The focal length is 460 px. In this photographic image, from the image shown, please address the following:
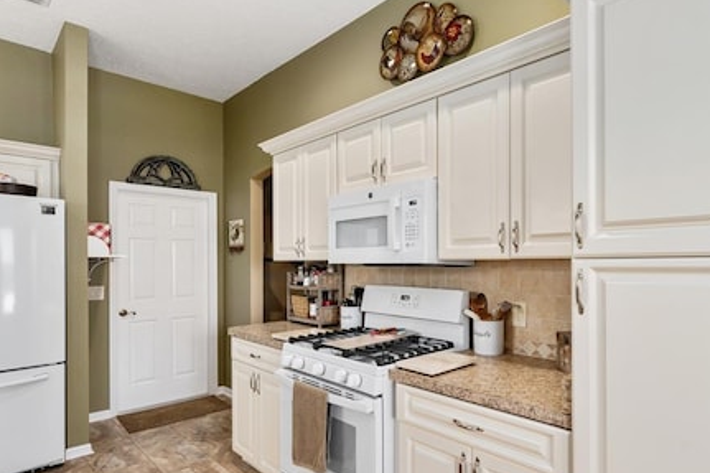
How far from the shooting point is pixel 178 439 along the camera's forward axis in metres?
3.71

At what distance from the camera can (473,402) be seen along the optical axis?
156 cm

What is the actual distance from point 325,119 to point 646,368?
2.28 meters

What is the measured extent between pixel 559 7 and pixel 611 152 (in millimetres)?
1266

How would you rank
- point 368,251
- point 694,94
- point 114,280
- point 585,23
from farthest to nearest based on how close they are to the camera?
point 114,280 → point 368,251 → point 585,23 → point 694,94

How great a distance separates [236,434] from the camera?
318 cm

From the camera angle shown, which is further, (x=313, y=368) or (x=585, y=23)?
(x=313, y=368)

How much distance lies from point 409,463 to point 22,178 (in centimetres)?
346

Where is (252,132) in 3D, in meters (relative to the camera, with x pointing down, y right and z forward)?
(-0.96, -0.92, 4.55)

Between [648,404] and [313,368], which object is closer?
[648,404]

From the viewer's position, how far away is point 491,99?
2007 mm

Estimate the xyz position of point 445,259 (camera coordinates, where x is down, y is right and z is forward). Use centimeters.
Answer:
(11, 45, 222)

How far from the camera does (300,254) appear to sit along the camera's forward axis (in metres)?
3.24

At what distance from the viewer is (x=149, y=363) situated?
14.8ft

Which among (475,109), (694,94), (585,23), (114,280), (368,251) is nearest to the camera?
(694,94)

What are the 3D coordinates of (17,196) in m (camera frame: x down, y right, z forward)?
(-0.24, -2.10, 3.20)

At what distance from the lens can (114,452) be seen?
3.52 m

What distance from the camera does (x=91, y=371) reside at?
4.21 m

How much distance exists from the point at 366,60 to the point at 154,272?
2.83 meters

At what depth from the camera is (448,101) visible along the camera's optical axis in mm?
2194

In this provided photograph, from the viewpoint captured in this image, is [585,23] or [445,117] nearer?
[585,23]

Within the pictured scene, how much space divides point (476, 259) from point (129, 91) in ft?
12.3

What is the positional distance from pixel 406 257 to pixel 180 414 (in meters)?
3.08
